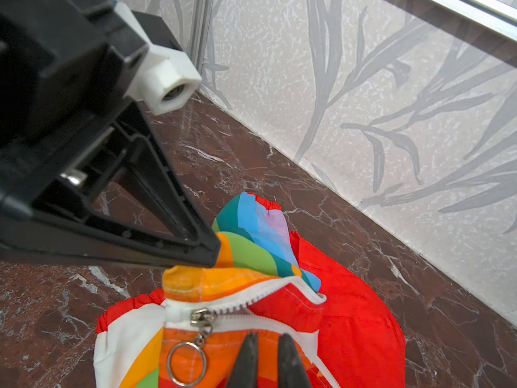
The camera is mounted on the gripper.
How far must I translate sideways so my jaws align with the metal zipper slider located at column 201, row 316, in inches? 1.2 inches left
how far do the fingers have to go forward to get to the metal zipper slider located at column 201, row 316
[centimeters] Approximately 2.7 centimeters
